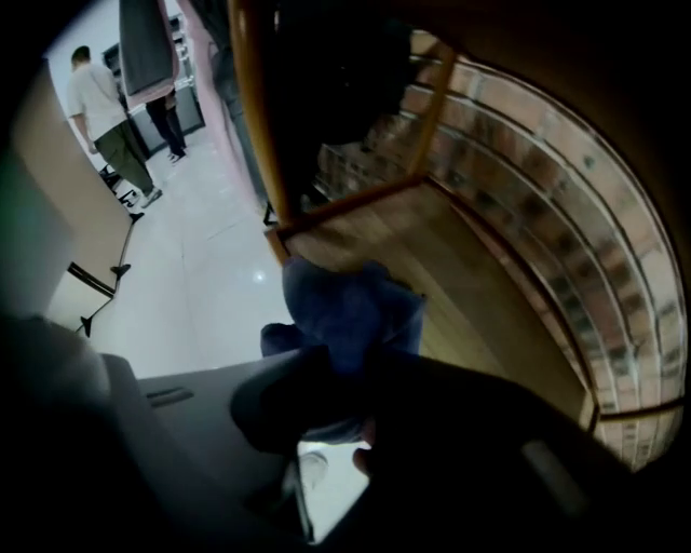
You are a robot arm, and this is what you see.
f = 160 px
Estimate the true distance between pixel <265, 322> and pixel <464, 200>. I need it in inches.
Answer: roughly 26.1 in
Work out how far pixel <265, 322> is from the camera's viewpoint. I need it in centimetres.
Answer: roughly 54.3 cm
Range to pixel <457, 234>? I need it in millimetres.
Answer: roughly 206 mm
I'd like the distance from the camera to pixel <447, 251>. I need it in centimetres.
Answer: roughly 18.9 cm
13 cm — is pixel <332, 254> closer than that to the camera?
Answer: no
